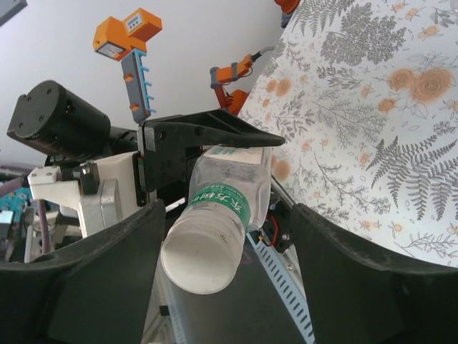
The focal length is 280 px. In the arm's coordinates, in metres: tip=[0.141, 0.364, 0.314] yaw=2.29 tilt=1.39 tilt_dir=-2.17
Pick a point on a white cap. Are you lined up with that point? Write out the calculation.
White cap: pixel (200, 256)
Spot straight below the gripper: (445, 249)
Offset right in the picture ≈ -0.004 m
Offset up in the picture ≈ -0.026 m
Picture right, in the arm's axes = (cos(yaw), sin(yaw)) = (cos(2.29), sin(2.29)) = (-0.659, 0.752)
Picture up, in the arm's axes = (-sin(yaw), cos(yaw)) = (-0.752, -0.659)
Move = offset right * picture right + offset up * picture up = -0.004 * (-0.659, 0.752) + (-0.026) * (-0.752, -0.659) = (0.022, 0.014) m
Goal = tip + move = (0.141, 0.364) + (0.022, 0.014) = (0.163, 0.378) m
Distance to move = sqrt(0.022^2 + 0.014^2) = 0.026 m
Lined up (within 0.02 m)? 0.026 >= 0.02, so no
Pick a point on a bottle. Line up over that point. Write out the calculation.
Bottle: pixel (229, 179)
Spot straight below the gripper: (445, 249)
Offset right in the picture ≈ -0.025 m
Offset up in the picture ≈ 0.028 m
Picture right, in the arm's axes = (cos(yaw), sin(yaw)) = (cos(2.29), sin(2.29)) = (-0.659, 0.752)
Picture up, in the arm's axes = (-sin(yaw), cos(yaw)) = (-0.752, -0.659)
Move = offset right * picture right + offset up * picture up = -0.025 * (-0.659, 0.752) + 0.028 * (-0.752, -0.659) = (-0.005, -0.037) m
Goal = tip + move = (0.141, 0.364) + (-0.005, -0.037) = (0.136, 0.327) m
Distance to move = sqrt((-0.005)^2 + (-0.037)^2) = 0.037 m
Lined up to begin with (within 0.02 m)? 0.037 >= 0.02, so no
